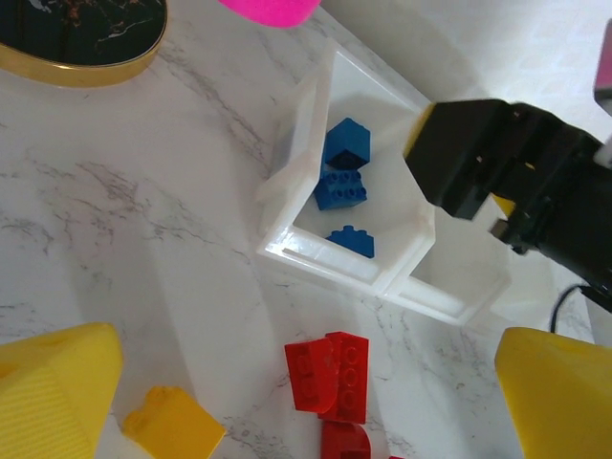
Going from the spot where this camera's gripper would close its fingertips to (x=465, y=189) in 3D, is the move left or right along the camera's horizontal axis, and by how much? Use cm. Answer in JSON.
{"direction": "right", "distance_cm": 8.3}

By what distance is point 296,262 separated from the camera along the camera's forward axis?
27.9 cm

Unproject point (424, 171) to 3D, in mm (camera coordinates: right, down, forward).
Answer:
(66, -31, 207)

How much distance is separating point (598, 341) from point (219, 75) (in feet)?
2.621

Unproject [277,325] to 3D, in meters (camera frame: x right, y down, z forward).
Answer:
(-0.021, 0.075, 0.287)

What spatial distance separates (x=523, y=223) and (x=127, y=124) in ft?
0.841

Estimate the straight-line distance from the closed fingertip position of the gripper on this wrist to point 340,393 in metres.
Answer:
0.207

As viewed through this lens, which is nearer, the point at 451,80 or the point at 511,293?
the point at 511,293

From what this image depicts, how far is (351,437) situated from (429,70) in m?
0.491

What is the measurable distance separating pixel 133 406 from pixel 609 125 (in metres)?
0.737

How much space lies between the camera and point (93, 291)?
219 millimetres

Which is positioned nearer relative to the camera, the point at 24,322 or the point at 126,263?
the point at 24,322

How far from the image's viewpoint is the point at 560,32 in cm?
46.6

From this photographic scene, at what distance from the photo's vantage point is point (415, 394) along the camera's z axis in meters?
0.353

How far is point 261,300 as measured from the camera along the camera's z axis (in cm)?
28.5

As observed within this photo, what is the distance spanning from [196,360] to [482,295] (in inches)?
10.80

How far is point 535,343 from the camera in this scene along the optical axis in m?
0.084

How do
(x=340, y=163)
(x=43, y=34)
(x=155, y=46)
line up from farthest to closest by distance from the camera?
1. (x=340, y=163)
2. (x=155, y=46)
3. (x=43, y=34)

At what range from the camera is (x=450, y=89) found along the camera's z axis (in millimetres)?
567

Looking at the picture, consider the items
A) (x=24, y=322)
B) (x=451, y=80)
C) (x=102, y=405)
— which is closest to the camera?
(x=102, y=405)

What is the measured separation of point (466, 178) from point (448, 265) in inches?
9.43

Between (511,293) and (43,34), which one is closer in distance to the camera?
(43,34)

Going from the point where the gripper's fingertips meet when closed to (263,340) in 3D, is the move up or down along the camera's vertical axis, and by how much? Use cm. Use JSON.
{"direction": "down", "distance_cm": 5.4}

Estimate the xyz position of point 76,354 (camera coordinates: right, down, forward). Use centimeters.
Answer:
(-4.7, 2.6, 7.6)

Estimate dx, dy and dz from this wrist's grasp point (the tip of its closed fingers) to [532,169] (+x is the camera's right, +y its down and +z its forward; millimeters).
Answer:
(106, -57, 79)

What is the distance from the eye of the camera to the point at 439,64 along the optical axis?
20.91 inches

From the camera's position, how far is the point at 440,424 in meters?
0.361
